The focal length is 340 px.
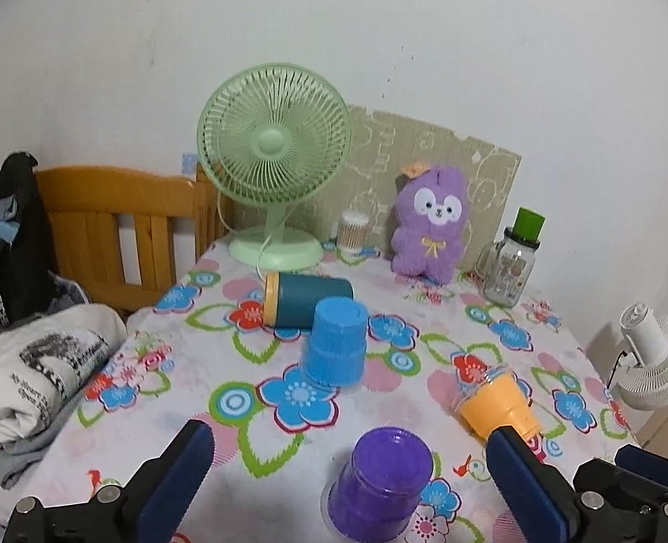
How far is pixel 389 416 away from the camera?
1.042ft

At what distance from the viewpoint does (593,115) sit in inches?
21.09

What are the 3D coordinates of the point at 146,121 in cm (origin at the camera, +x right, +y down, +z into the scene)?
(-40.9, -34.8, 61.8)

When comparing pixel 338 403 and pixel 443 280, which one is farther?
pixel 443 280

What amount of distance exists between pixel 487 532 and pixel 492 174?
2.088 feet

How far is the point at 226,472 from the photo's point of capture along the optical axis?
0.233 meters

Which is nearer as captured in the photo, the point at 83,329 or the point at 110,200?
the point at 83,329

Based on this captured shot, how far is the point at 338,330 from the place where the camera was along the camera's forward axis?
0.314 meters

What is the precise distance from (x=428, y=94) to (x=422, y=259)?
328 mm

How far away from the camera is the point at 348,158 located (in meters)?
0.651

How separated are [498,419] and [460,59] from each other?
2.060ft

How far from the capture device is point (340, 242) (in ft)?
2.236

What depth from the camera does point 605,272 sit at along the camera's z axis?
0.687 m

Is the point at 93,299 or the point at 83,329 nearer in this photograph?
the point at 83,329

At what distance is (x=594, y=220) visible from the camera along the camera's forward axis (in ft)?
2.095

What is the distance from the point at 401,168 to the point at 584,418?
21.53 inches

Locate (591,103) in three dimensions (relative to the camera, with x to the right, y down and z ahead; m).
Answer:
(0.553, -0.408, 0.524)

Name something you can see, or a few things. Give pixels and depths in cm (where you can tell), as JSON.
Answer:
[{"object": "green fan", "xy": [274, 163], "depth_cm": 44.9}, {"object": "purple cup", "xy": [381, 491], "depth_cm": 16.6}, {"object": "wooden chair", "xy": [118, 229], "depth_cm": 71.7}, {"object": "blue cup", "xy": [335, 351], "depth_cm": 32.2}, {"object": "purple plush", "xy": [430, 229], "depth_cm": 59.3}, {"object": "glass jar", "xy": [513, 262]}]
